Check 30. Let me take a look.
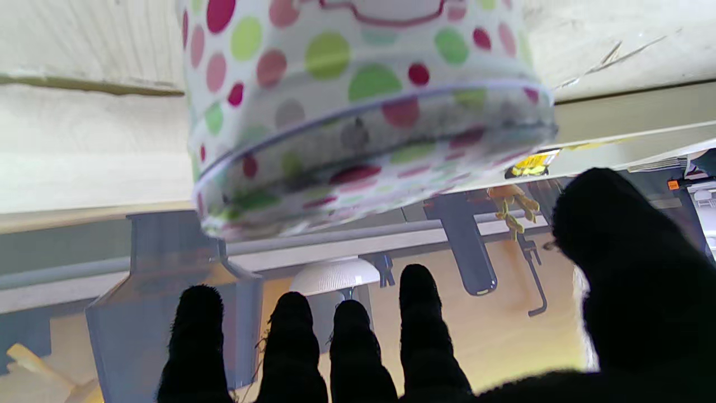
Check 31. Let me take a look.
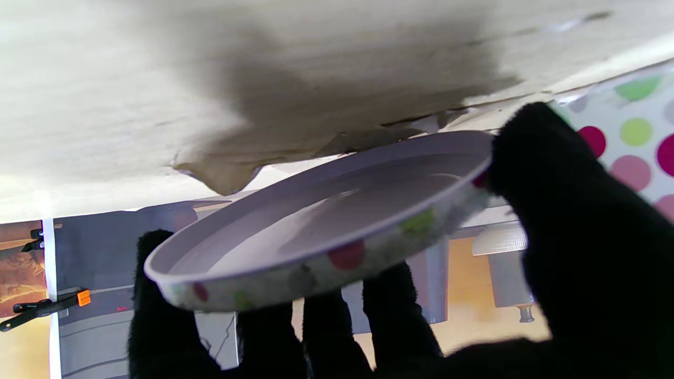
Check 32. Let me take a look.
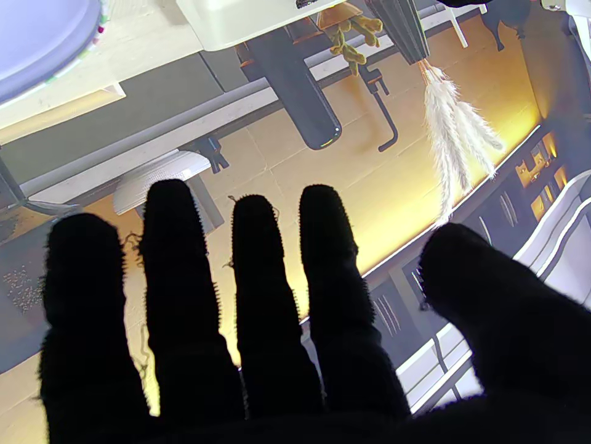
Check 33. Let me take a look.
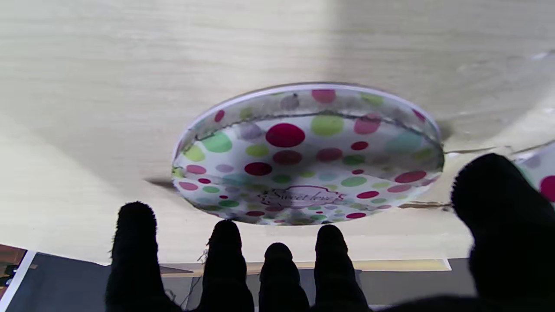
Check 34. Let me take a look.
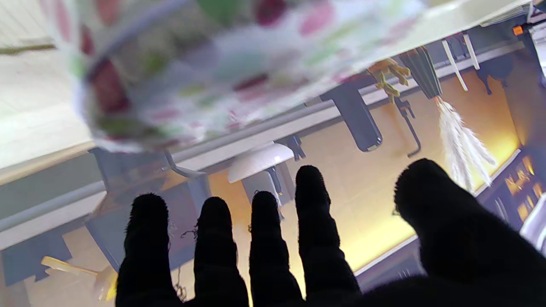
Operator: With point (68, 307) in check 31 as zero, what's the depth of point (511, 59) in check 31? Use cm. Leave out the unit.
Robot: -45.6
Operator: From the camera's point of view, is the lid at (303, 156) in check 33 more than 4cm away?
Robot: yep
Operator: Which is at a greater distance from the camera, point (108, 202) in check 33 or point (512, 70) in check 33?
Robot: point (108, 202) in check 33
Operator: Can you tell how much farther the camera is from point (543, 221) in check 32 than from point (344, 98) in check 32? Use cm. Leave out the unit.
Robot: 27.2
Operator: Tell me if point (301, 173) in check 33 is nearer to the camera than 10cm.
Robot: yep
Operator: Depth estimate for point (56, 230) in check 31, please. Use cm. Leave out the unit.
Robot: 51.0
